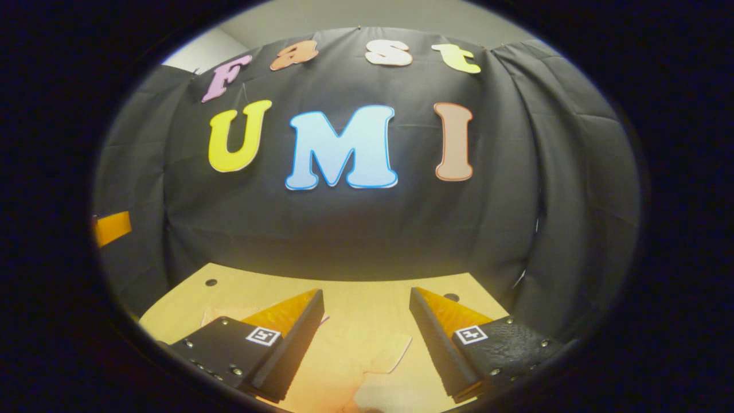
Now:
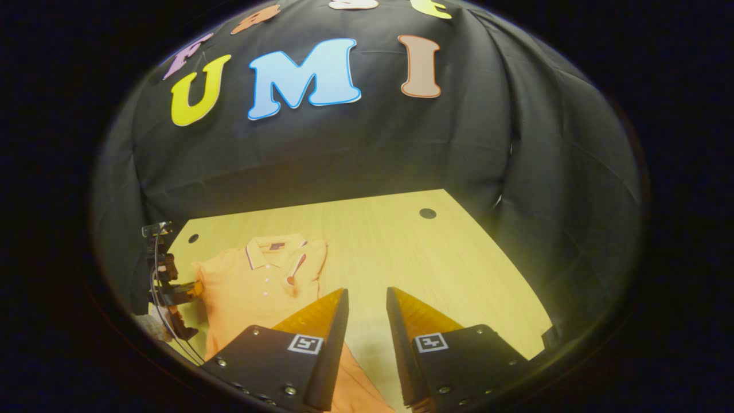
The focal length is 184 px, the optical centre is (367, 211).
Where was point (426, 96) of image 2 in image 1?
[458, 179]
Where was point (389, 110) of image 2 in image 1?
[422, 196]
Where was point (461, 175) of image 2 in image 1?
[487, 258]
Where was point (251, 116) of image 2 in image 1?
[289, 184]
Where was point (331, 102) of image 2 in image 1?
[368, 185]
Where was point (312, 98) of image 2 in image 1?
[349, 178]
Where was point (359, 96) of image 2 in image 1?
[395, 181]
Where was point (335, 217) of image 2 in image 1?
[360, 298]
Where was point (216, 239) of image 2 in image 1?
[235, 291]
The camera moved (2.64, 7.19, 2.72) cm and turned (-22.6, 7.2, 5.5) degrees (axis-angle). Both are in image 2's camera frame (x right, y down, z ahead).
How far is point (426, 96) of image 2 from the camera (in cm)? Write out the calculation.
Same point in image 1: (458, 179)
Lens distortion: too large to triangulate
Depth by eye ≈ 49.0 cm
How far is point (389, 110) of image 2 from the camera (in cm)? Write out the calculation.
Same point in image 1: (422, 196)
Lens distortion: too large to triangulate
Depth by eye ≈ 51.3 cm
